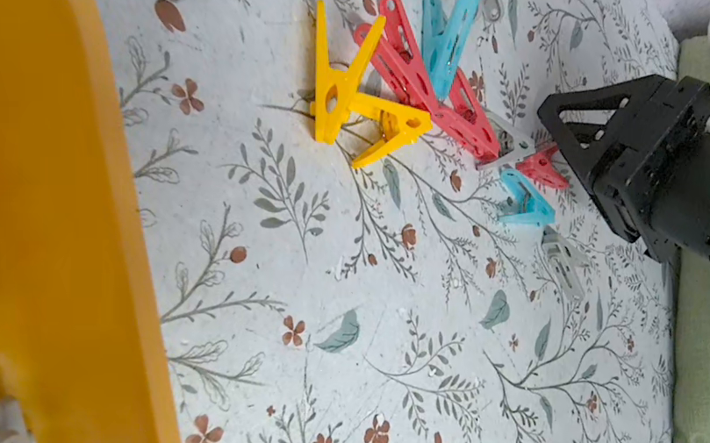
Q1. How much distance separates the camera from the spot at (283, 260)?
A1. 245 mm

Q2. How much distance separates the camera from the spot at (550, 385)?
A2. 392 mm

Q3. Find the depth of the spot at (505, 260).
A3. 367 mm

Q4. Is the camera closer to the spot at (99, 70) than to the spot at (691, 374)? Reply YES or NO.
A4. YES

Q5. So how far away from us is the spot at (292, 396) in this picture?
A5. 238 mm

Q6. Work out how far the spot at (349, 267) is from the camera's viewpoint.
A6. 271 mm

